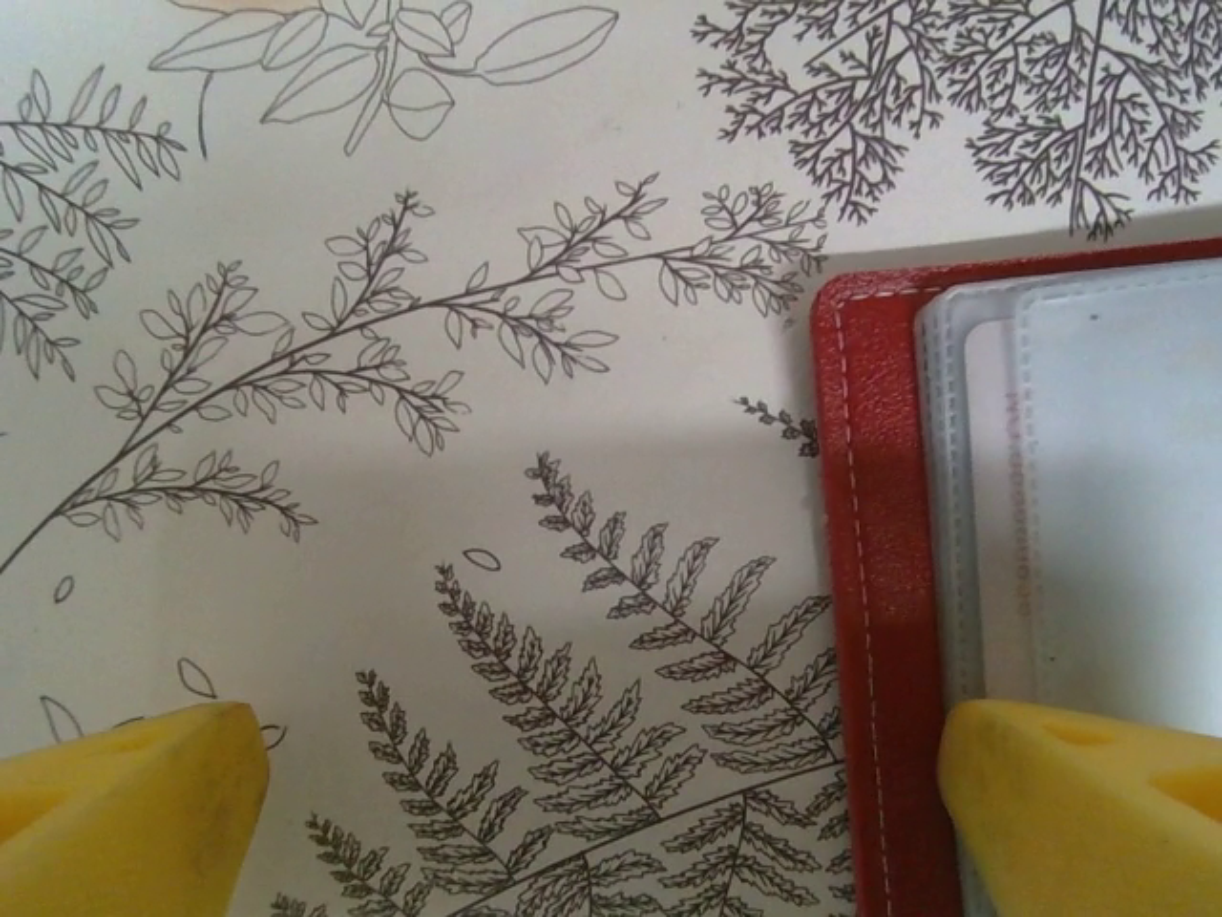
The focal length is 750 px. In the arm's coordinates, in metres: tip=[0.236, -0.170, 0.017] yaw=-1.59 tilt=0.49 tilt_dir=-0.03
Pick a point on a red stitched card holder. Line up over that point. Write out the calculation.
Red stitched card holder: pixel (863, 316)
Going straight down, the gripper lands at: (631, 717)
Offset right in the image ≈ 0.031 m
Offset up in the image ≈ 0.053 m
Image right, in the arm's axes = (cos(yaw), sin(yaw)) = (cos(-1.59), sin(-1.59)) = (-0.019, -1.000)
Image up, in the arm's axes = (-sin(yaw), cos(yaw)) = (1.000, -0.019)
Move = offset right × image right + offset up × image up = 0.031 × (-0.019, -1.000) + 0.053 × (1.000, -0.019) = (0.052, -0.032) m
Target = tip + move = (0.236, -0.170) + (0.052, -0.032) = (0.288, -0.202) m
Length of the move = √(0.052² + (-0.032)²) = 0.061 m
Lined up before moving (within 0.02 m)? 0.061 ≥ 0.02, so no
